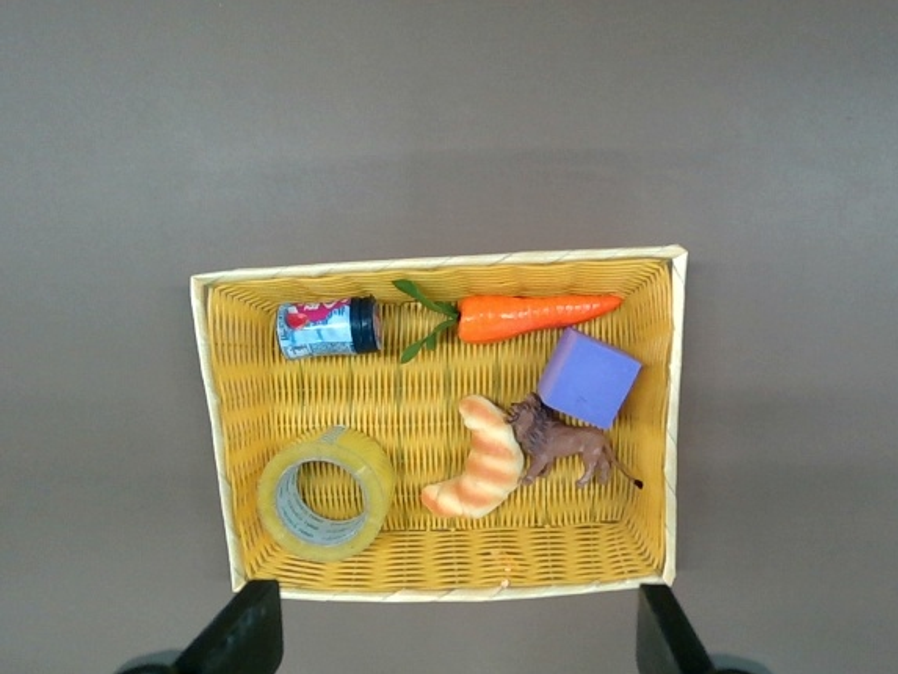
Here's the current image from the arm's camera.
Relative to the croissant near (496, 460), how far left/right, up/down and forward/back is the tape near (315, 538), using the camera's directions?
[a] left 160 mm, up 71 mm and forward 8 mm
[b] right 160 mm, down 71 mm and forward 8 mm
[c] right 160 mm, up 71 mm and forward 8 mm
[d] left 160 mm, down 71 mm and forward 8 mm
Answer: d
As the image shows it, is the tape near (315, 538) left or right of the yellow basket near (558, 538)?
[a] left
[b] right
Answer: a
Would moving the gripper ahead by 600 mm carry its fingertips past the yellow basket near (558, 538)?
[a] No
[b] Yes
Answer: b
